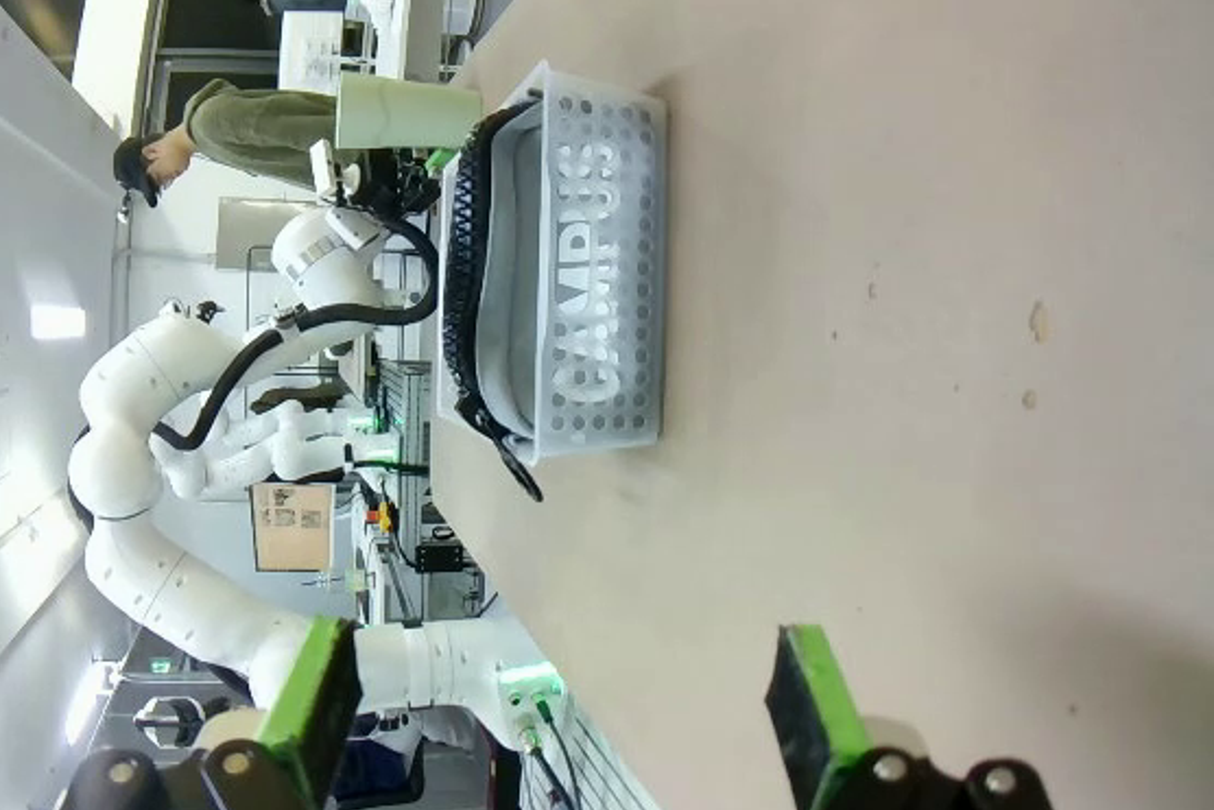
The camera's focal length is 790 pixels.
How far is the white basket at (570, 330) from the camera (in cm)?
42.6
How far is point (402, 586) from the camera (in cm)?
224.6
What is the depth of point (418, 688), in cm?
94.2
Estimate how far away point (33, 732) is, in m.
3.009
